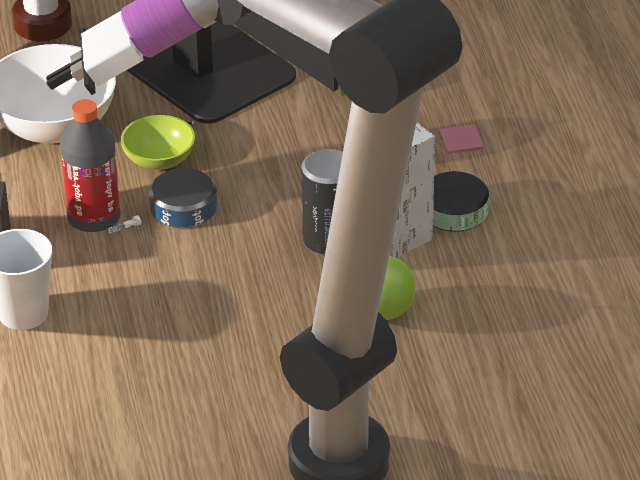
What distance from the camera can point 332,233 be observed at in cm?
251.9

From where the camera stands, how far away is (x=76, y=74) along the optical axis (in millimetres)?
2781

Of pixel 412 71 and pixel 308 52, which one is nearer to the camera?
pixel 412 71

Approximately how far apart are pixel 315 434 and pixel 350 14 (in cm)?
54.3

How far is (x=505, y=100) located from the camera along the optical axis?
3.297 metres

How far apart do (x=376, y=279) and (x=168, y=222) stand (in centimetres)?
60.2

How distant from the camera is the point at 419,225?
119.95 inches

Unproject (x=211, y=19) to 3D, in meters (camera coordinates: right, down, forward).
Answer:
(-0.120, -0.245, 2.750)

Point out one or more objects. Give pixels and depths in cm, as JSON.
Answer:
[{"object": "bowl", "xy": [36, 101], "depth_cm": 329.1}, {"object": "bottle", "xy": [89, 170], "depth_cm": 303.2}]

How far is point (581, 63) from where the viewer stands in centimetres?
335.9

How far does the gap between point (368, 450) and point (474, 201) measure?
456 millimetres

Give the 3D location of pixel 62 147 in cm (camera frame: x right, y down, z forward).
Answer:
(-31.5, -11.3, 303.2)

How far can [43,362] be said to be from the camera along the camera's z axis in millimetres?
2914

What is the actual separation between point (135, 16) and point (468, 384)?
577 mm

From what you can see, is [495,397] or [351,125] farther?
[495,397]

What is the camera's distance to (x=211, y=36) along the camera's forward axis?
10.820 ft

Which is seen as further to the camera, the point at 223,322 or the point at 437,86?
the point at 437,86

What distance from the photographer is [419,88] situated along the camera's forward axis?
233.8 centimetres
